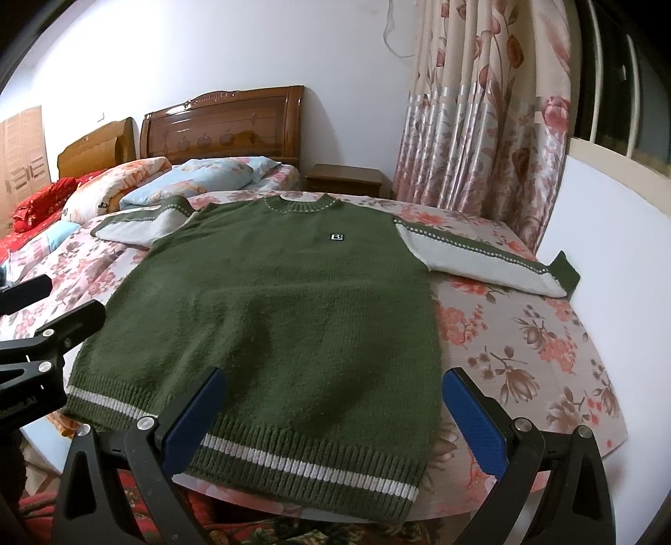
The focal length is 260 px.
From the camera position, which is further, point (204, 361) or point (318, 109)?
point (318, 109)

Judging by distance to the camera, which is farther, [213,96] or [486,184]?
[213,96]

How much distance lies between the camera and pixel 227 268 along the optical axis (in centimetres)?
32.2

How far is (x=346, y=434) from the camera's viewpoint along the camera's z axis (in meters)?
0.17

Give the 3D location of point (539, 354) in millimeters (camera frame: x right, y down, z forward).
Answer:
(262, 78, 245)

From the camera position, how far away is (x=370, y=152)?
1.62m

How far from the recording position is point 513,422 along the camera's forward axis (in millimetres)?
62

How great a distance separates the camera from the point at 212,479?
13.8 cm

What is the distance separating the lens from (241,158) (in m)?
1.38

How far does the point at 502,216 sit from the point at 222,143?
184.8 centimetres

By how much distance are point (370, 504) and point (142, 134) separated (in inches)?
103.96

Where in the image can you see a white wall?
(607, 234)

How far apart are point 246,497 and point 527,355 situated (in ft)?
1.07

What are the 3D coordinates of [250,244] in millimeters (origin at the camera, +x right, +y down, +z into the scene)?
(-124, -73, 371)

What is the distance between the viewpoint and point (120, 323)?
0.23m

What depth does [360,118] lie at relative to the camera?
4.834ft

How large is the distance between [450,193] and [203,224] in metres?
0.64
